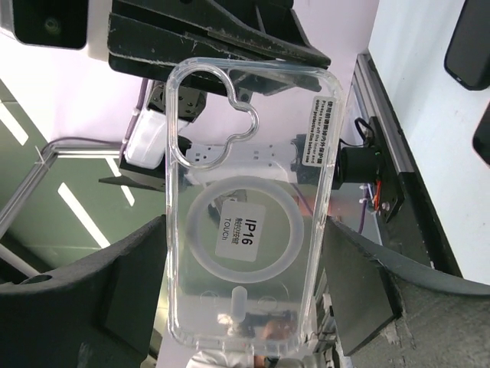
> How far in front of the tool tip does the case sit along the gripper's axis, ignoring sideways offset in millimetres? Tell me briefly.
Roughly 6 mm ahead of the tips.
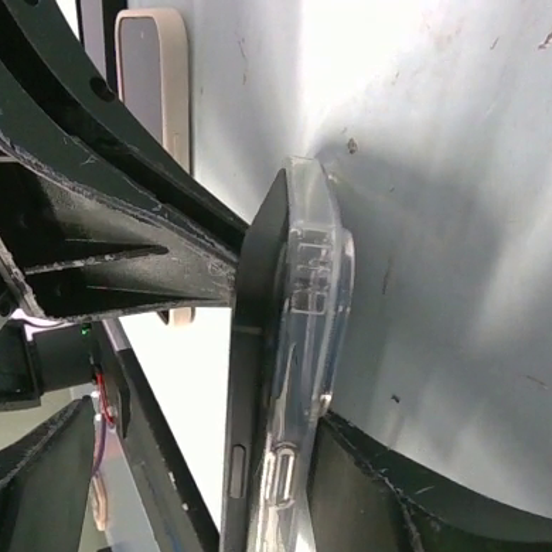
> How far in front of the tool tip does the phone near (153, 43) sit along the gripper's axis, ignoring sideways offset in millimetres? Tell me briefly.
Roughly 163 mm ahead of the tips.
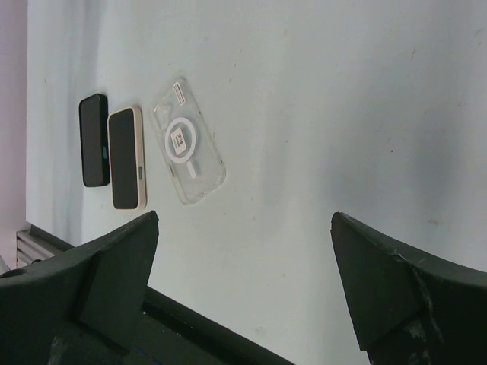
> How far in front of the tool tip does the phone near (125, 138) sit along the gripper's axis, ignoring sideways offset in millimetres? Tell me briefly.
Roughly 243 mm ahead of the tips.
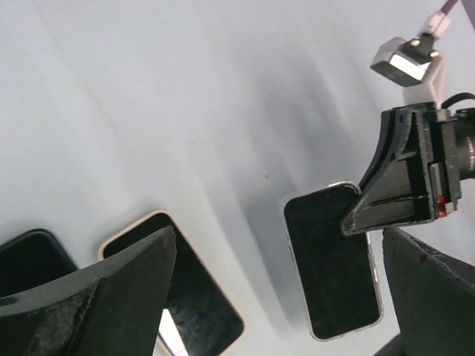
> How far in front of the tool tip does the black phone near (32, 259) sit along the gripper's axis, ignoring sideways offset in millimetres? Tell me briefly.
Roughly 59 mm ahead of the tips.
